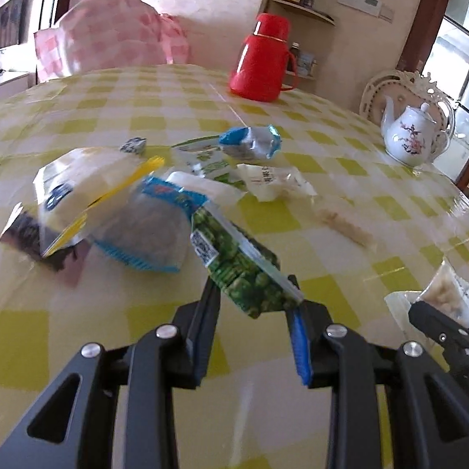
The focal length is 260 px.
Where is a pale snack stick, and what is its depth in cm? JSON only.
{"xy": [341, 225], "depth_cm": 28.1}
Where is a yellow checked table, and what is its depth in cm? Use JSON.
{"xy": [254, 390], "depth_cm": 13.0}
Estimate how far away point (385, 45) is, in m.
1.02
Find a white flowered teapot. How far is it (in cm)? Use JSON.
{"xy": [412, 134], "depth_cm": 49.7}
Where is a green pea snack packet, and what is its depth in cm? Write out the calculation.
Pixel: (241, 262)
Endpoints: (192, 219), (287, 309)
Size in pixels = √((287 − 192)² + (309 − 219)²) = 131 px
True size ≈ 5.4 cm
Depth = focal length × true size / size in pixels = 260 × 5.4 / 131 = 10.7 cm
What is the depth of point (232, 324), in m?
0.16
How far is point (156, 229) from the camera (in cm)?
16.5
